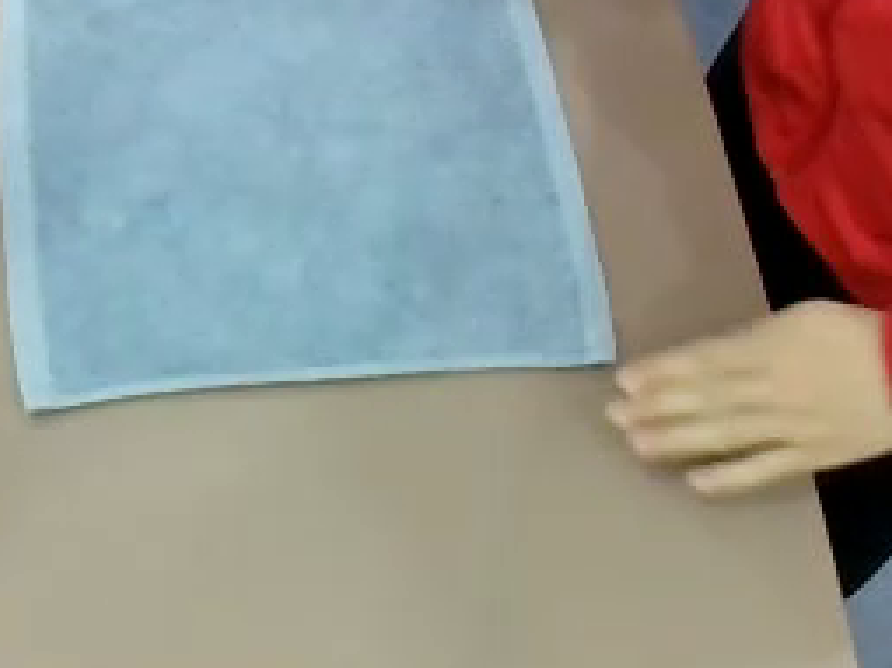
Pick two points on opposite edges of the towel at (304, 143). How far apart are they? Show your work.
True span ~ 35.4 cm
Endpoints: (0, 169), (564, 122)
Span in the image = sqrt((564 - 0)**2 + (169 - 122)**2) = 566 px
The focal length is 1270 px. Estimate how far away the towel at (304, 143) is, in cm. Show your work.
Distance from the camera = focal length * true span / span in the image = 1270 * 35.4 / 566 = 79.4 cm
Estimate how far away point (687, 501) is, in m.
0.72
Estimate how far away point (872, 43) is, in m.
0.65
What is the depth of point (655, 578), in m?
0.70
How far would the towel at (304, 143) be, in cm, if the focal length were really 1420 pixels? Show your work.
Distance from the camera = focal length * true span / span in the image = 1420 * 35.4 / 566 = 88.8 cm
